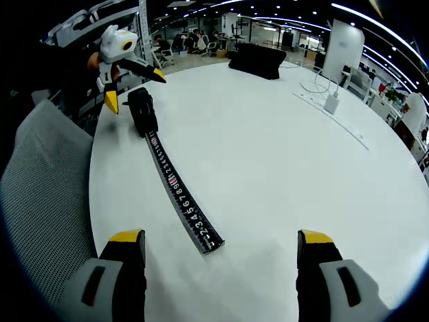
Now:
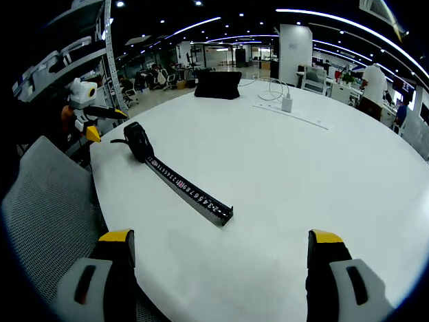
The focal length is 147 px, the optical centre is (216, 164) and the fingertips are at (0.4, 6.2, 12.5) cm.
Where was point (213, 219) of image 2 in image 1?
[198, 241]
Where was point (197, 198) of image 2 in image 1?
[186, 208]
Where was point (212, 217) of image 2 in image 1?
[197, 241]
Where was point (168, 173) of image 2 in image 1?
[164, 159]
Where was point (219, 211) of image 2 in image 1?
[207, 236]
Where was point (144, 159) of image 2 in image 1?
[145, 134]
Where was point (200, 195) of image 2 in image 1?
[190, 204]
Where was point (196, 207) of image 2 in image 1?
[183, 220]
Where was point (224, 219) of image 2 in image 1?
[211, 247]
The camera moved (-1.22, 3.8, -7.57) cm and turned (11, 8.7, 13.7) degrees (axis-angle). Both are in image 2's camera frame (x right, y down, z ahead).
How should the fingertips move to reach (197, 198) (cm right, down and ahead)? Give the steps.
In image 1: (186, 208)
Lens distortion: small
Without the rotation = (186, 208) rotated by (-11, -8.7, -13.7) degrees = (175, 253)
Shift in y = 253 - 198 = 55 px
Pixels from centre = 253 - 164 = 89 px
Depth = (focal length · move down - pixels from centre · move ahead) / shift = (147 · 3.8 - 89 · (-7.57)) / 55 = (558.6 - (-673.73)) / 55 = 1232.33 / 55 = 22.4 cm
Right of the camera ≈ -3.0 cm
Down from the camera ≈ 5.4 cm
From the fingertips = (right, down, depth) - fingertips = (-3.0, 5.4, 22.4) - (0.4, 6.2, 12.5) = (-3.4, -0.8, 9.9) cm
Between the fingers? no
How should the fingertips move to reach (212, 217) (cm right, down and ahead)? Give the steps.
In image 1: (197, 241)
Lens distortion: noticeable, but triangulation still works here
Without the rotation = (197, 241) rotated by (-11, -8.7, -13.7) degrees = (195, 290)
Shift in y = 290 - 217 = 73 px
Pixels from centre = 290 - 164 = 126 px
Depth = (focal length · move down - pixels from centre · move ahead) / shift = (147 · 3.8 - 126 · (-7.57)) / 73 = (558.6 - (-953.82)) / 73 = 1512.42 / 73 = 20.7 cm
Right of the camera ≈ -0.6 cm
Down from the camera ≈ 7.8 cm
From the fingertips = (right, down, depth) - fingertips = (-0.6, 7.8, 20.7) - (0.4, 6.2, 12.5) = (-1.0, 1.6, 8.2) cm
Between the fingers? no
